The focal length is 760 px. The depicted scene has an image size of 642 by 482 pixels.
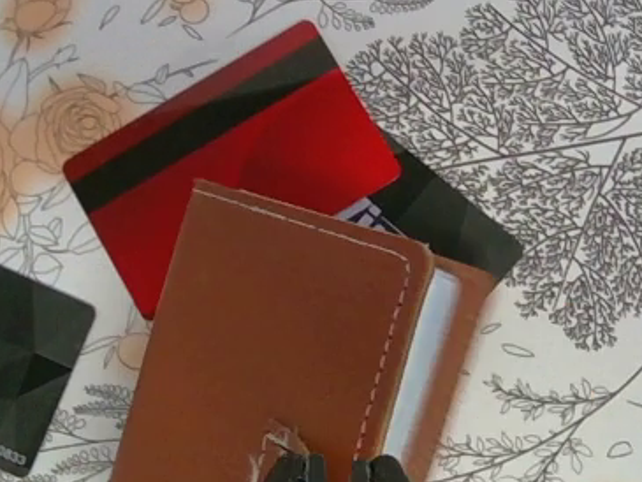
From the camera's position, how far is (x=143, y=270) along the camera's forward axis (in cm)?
22.1

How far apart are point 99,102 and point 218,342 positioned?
10.5 cm

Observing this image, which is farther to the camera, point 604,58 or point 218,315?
point 604,58

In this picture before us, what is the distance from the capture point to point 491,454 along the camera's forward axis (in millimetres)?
214

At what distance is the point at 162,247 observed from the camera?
0.725ft

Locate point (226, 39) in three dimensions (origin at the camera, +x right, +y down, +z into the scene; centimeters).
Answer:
(-2.8, -5.9, 22.3)

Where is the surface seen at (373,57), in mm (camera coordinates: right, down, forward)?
(15, -53, 220)

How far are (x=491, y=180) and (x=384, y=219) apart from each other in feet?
0.107

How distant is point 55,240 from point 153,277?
32mm

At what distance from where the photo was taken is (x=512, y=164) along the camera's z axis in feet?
0.711

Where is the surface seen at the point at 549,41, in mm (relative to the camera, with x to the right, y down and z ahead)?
(66, -58, 217)

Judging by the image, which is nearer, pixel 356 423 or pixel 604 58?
pixel 356 423

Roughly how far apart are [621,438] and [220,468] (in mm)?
123

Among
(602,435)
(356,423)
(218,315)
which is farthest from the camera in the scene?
(602,435)

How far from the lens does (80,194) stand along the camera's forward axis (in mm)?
223

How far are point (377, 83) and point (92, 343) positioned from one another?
11.2 cm

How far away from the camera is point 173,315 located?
0.524ft

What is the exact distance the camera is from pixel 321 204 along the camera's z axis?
0.717ft

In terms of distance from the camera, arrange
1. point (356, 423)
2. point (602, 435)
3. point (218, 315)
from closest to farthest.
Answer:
point (356, 423)
point (218, 315)
point (602, 435)

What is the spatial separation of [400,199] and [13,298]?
0.382ft

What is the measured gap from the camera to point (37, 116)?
22.6cm

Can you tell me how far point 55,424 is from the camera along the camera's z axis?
22.2cm

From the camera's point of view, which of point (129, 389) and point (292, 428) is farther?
point (129, 389)
